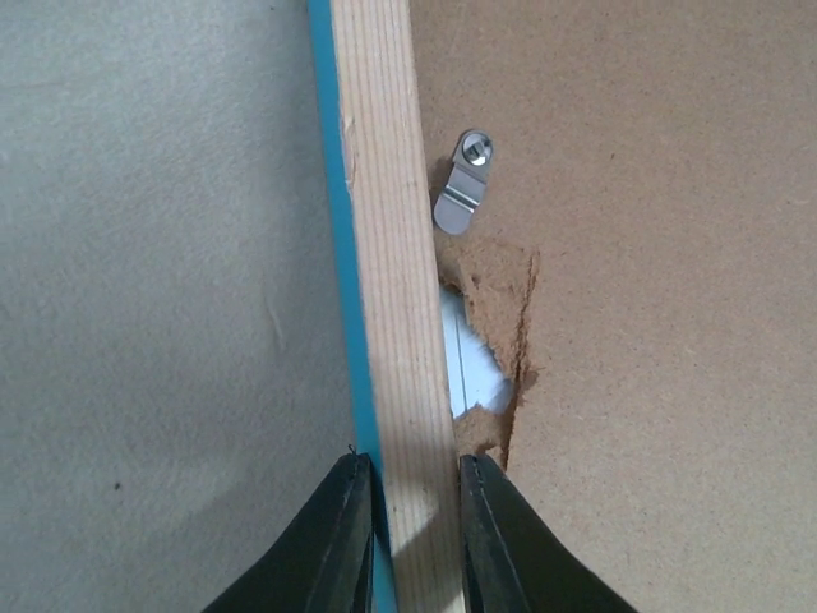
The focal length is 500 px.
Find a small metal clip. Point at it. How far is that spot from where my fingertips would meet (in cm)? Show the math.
Where the fingertips would meet: pixel (417, 484), depth ≈ 9.5 cm
Small metal clip: pixel (457, 201), depth ≈ 11.1 cm
Ahead = object depth − fingertip depth = 11.1 − 9.5 = 1.6 cm
Right of the fingertips ≈ 0.9 cm
Down from the fingertips ≈ -5.7 cm
Straight-line distance = √(ahead² + right² + down²) = √(1.6² + 0.9² + (-5.7)²) = 6.0 cm
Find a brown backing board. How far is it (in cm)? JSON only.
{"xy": [651, 127], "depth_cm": 12.9}
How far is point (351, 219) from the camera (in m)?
0.084
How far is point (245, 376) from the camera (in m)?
0.096
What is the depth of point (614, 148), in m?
0.125
